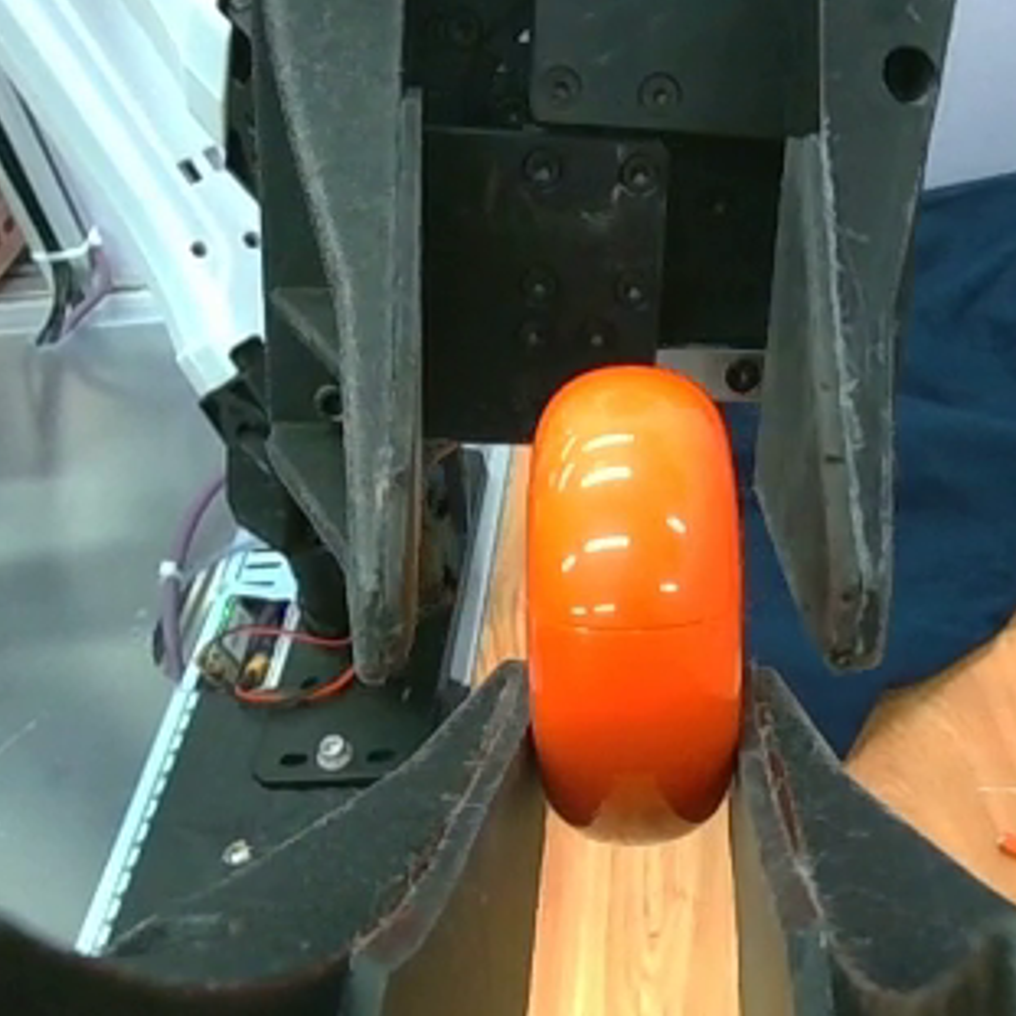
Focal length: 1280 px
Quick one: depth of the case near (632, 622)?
around 0.11 m
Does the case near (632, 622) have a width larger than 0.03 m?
no
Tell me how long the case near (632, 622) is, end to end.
around 0.05 m
